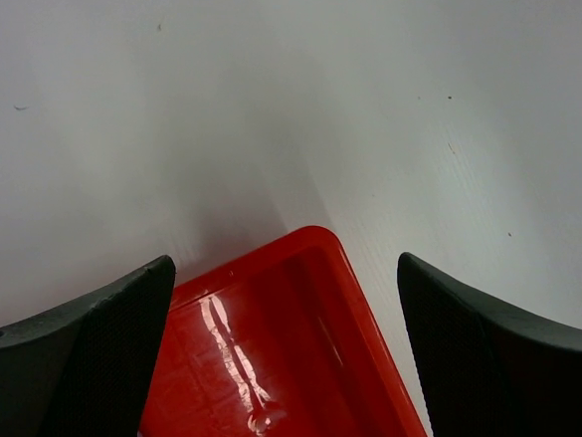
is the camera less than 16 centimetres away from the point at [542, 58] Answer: no
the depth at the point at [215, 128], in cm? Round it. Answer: around 32 centimetres
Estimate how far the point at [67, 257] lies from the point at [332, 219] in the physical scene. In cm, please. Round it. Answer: around 22 centimetres
